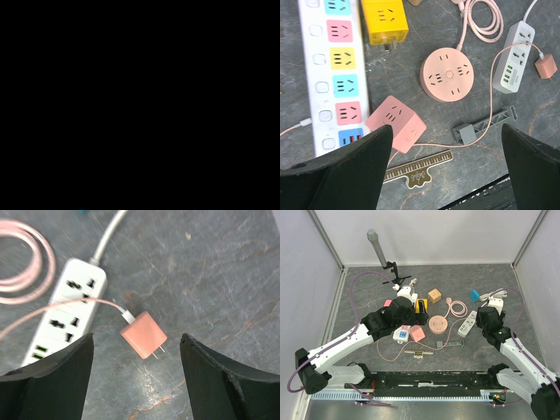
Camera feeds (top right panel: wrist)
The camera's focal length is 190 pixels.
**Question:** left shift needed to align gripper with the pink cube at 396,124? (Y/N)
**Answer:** Y.

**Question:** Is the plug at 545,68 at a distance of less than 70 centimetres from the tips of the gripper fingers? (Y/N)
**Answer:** Y.

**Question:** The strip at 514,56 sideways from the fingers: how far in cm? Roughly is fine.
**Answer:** Right by 14 centimetres.

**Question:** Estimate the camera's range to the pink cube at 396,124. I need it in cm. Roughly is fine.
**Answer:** Roughly 27 centimetres.

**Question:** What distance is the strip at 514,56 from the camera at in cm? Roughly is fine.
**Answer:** Roughly 40 centimetres.

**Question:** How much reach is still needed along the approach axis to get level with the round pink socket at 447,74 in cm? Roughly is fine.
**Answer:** Roughly 18 centimetres.

